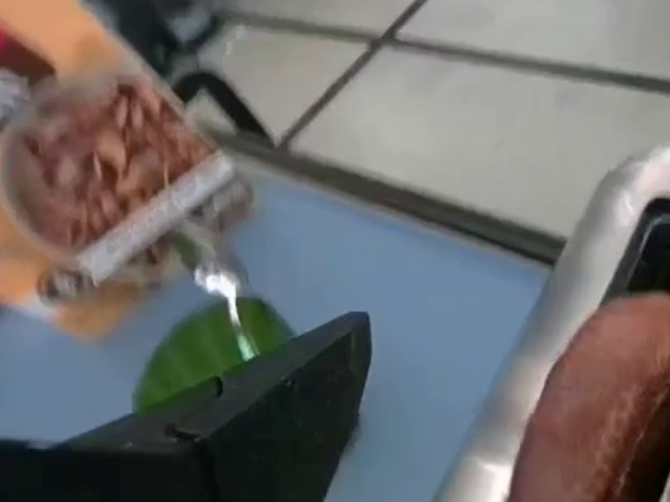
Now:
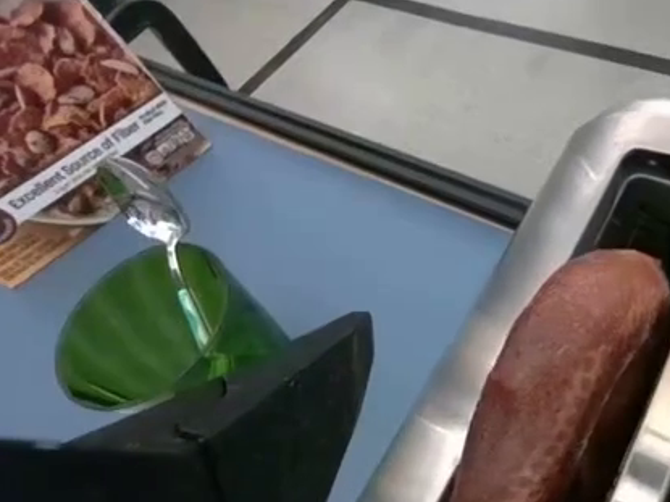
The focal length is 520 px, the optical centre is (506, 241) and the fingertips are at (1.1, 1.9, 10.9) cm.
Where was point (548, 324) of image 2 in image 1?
[583, 368]
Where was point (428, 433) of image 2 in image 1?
[478, 470]
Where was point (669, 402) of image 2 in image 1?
out of view
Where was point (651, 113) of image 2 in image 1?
out of view
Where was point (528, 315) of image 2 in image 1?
[564, 360]
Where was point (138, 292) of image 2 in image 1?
[203, 343]
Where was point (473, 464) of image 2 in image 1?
[520, 499]
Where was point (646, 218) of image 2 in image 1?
out of view
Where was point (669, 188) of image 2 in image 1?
out of view
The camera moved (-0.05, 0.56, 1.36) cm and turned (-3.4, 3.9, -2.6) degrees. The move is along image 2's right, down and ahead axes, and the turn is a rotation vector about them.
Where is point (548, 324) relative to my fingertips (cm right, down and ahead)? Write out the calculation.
Same point in image 1: (583, 368)
Lens distortion: small
With the camera's turn undone = (583, 368) rotated by (3.4, -3.9, 2.6) degrees = (541, 337)
Parallax in y = 337 − 324 = 13 px
Pixels from centre = 337 − 241 = 96 px
Depth = (focal length × move down − pixels from centre × move ahead) ÷ parallax = (520 × 0.56 − 96 × 1.36) ÷ 13 = (291.2 − 130.56) ÷ 13 = 160.64 ÷ 13 = 12.4 cm
Right of the camera = (x − centre x) × depth ÷ focal length = (548 − 506) × 12.4 ÷ 520 = 1.0 cm
Down from the camera = (y − centre y) × depth ÷ focal length = (324 − 241) × 12.4 ÷ 520 = 2.0 cm
From the fingertips = (right, down, depth) − fingertips = (1.0, 2.0, 12.4) − (1.1, 1.9, 10.9) = (-0.1, 0.1, 1.5) cm
Between the fingers? maybe
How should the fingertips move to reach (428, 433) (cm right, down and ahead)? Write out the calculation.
Same point in image 1: (478, 470)
Lens distortion: small
With the camera's turn undone = (478, 470) rotated by (3.4, -3.9, 2.6) degrees = (434, 433)
Parallax in x = 434 − 428 = 6 px, too small to triangulate
Estimated depth ≈ 14.2 cm
Right of the camera = (x − centre x) × depth ÷ focal length = (428 − 506) × 14.2 ÷ 520 = -2.1 cm
Down from the camera = (y − centre y) × depth ÷ focal length = (433 − 241) × 14.2 ÷ 520 = 5.2 cm
From the fingertips = (right, down, depth) − fingertips = (-2.1, 5.2, 14.2) − (1.1, 1.9, 10.9) = (-3.2, 3.3, 3.3) cm
Between the fingers? no
